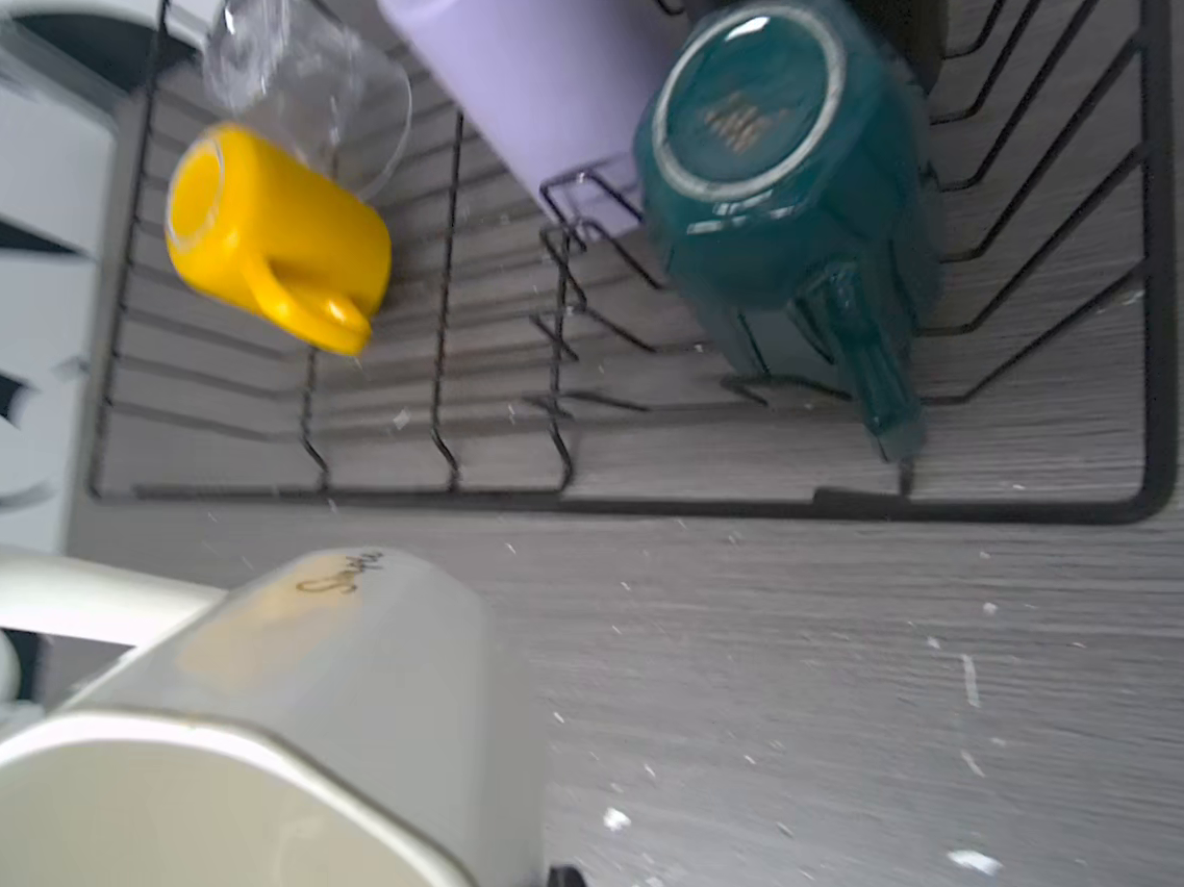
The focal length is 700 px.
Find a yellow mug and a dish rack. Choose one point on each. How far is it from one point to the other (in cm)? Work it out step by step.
Yellow mug: at (274, 239), depth ≈ 34.7 cm
Dish rack: at (537, 386), depth ≈ 36.7 cm
Offset in the image plane ≈ 14.6 cm
Depth offset = 36.7 - 34.7 = 2.0 cm
Total distance = √(offset in the image plane² + depth offset²) = √(14.6² + 2.0²) = 14.7 cm
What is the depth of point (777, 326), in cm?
20.4
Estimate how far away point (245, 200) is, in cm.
33.4
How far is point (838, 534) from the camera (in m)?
0.28
